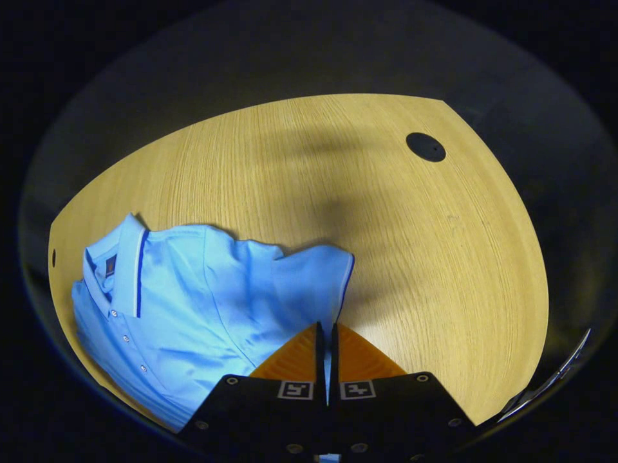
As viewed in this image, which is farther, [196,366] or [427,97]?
[427,97]

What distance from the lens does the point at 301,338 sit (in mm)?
116

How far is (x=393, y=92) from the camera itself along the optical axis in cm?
25.3

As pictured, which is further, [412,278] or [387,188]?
[387,188]

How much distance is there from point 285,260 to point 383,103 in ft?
0.969

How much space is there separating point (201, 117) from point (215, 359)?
355 millimetres

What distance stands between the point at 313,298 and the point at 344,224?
0.075m

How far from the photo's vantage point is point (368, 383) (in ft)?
0.195

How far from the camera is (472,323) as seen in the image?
0.133m

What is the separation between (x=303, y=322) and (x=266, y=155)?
0.188 m

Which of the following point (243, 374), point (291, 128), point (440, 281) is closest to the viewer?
point (243, 374)

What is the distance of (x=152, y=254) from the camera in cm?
16.3

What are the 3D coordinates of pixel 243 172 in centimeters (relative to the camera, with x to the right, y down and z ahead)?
(-6.9, -7.0, 20.0)

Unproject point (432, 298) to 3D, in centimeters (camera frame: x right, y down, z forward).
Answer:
(10.7, 6.6, 14.7)

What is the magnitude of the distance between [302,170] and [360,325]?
0.169 m

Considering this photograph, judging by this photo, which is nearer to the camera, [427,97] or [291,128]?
[291,128]

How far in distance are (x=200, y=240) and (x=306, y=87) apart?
27.3cm

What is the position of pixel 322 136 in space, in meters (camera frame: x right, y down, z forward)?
(0.014, -0.125, 0.215)

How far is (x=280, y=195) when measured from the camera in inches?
7.37

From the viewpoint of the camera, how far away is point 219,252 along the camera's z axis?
165 mm

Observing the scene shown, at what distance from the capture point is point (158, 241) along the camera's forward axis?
6.77 inches

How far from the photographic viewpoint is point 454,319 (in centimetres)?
13.7

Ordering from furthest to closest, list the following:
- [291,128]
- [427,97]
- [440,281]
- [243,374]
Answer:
[427,97] > [291,128] > [440,281] > [243,374]
